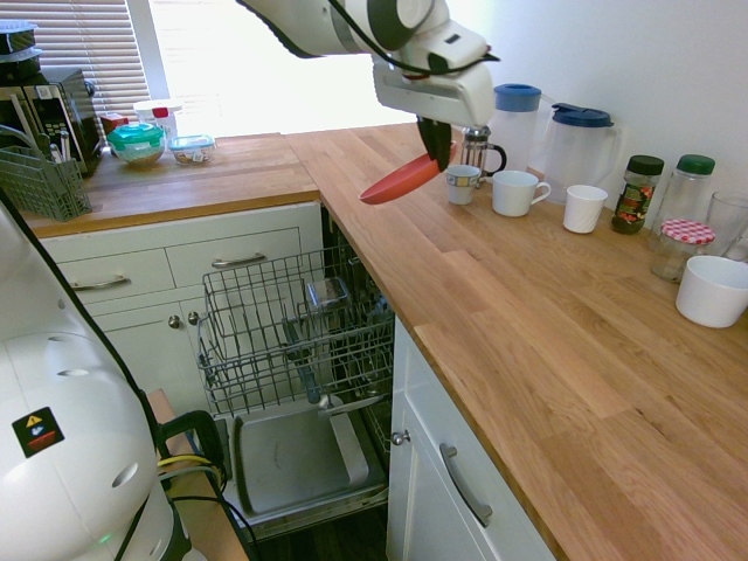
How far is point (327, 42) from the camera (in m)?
0.514
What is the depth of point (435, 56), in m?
0.553
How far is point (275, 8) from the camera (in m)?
0.492
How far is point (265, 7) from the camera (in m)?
0.485
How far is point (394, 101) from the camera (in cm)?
68.7
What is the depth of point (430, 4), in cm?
50.0
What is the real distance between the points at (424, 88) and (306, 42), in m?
0.179
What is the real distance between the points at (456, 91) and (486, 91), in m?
0.039
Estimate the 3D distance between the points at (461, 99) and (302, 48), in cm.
20.9
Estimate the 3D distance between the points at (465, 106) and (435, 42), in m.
0.086
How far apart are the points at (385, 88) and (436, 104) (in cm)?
10.2
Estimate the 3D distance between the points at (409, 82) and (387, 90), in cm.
5.2
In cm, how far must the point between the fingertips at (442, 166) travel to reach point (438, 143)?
5.4
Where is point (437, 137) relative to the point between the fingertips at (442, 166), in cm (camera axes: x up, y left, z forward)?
3.0, 1.5, -5.4
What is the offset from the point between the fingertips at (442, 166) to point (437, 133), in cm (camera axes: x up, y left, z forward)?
3.4, 1.6, -5.9
